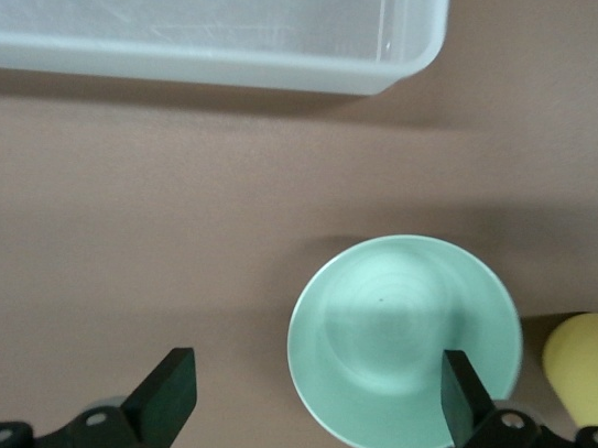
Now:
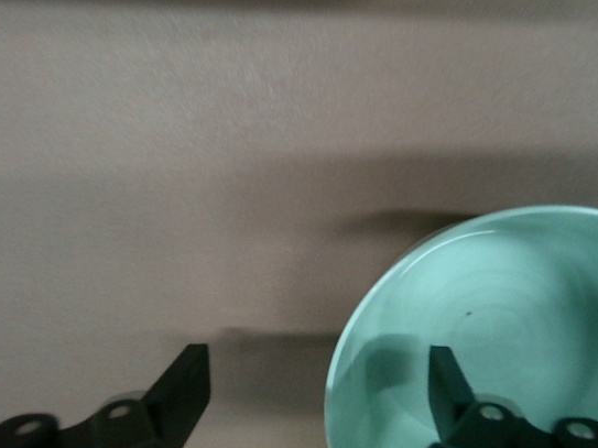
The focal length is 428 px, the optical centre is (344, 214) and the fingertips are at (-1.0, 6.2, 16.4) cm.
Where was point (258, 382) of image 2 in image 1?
[245, 340]
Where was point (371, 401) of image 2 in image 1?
[317, 352]
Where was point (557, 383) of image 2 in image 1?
[436, 346]
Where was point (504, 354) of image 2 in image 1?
[404, 327]
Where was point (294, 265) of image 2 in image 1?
[274, 268]
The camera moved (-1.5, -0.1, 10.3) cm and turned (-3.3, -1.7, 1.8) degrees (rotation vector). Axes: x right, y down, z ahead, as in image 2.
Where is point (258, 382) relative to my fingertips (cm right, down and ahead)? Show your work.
Same point in image 1: (245, 340)
Lens distortion: small
Without the rotation = (245, 340) rotated by (3.3, 1.7, -1.8) degrees = (263, 316)
Disparity in y = 316 - 382 = -66 px
Pixels from centre = 316 - 214 = 102 px
Depth = (focal length * move down - pixels from centre * move ahead) / disparity = (428 * (-0.1) - 102 * 10.3) / (-66) = (-42.8 - 1050.6) / (-66) = -1093.4 / (-66) = 16.6 cm
Right of the camera = (x - centre x) * depth / focal length = (258 - 344) * 16.6 / 428 = -3.3 cm
Down from the camera = (y - centre y) * depth / focal length = (382 - 214) * 16.6 / 428 = 6.5 cm
From the fingertips = (right, down, depth) - fingertips = (-3.3, 6.5, 16.6) - (-1.0, 6.2, 16.4) = (-2.3, 0.3, 0.2) cm
Is that point where the fingertips would close? maybe
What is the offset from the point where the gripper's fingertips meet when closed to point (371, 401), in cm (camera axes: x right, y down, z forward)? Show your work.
Same point in image 1: (317, 352)
Lens distortion: small
Without the rotation = (317, 352) rotated by (3.3, 1.7, -1.8) degrees = (334, 326)
Disparity in y = 326 - 401 = -75 px
Pixels from centre = 326 - 214 = 112 px
Depth = (focal length * move down - pixels from centre * move ahead) / disparity = (428 * (-0.1) - 112 * 10.3) / (-75) = (-42.8 - 1153.6) / (-75) = -1196.4 / (-75) = 16.0 cm
Right of the camera = (x - centre x) * depth / focal length = (371 - 344) * 16.0 / 428 = 1.0 cm
Down from the camera = (y - centre y) * depth / focal length = (401 - 214) * 16.0 / 428 = 7.0 cm
From the fingertips = (right, down, depth) - fingertips = (1.0, 7.0, 16.0) - (-1.0, 6.2, 16.4) = (2.0, 0.8, -0.4) cm
Is that point where the fingertips would close? maybe
